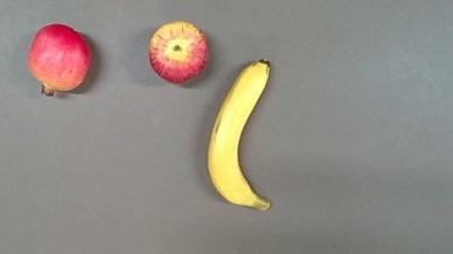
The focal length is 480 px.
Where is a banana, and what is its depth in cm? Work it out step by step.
Position in the image: (228, 178)
Edges: (238, 75), (239, 204)
Size in pixels = √((239 - 238)² + (204 - 75)²) = 129 px
Actual size ≈ 16.5 cm
Distance from the camera = focal length · actual size / size in pixels = 480 · 16.5 / 129 = 61.4 cm
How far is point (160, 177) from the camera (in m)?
0.645
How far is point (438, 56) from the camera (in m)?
0.593
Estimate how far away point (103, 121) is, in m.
0.638
